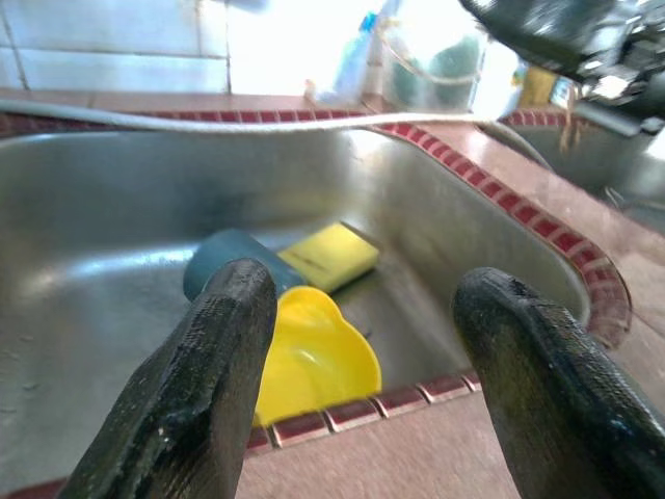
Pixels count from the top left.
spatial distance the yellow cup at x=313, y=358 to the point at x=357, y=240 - 7.0 inches
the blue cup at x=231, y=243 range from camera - 14.7 inches
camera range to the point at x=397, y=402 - 6.2 inches
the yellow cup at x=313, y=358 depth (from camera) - 12.9 inches
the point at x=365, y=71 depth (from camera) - 17.5 inches
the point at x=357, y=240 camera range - 18.6 inches
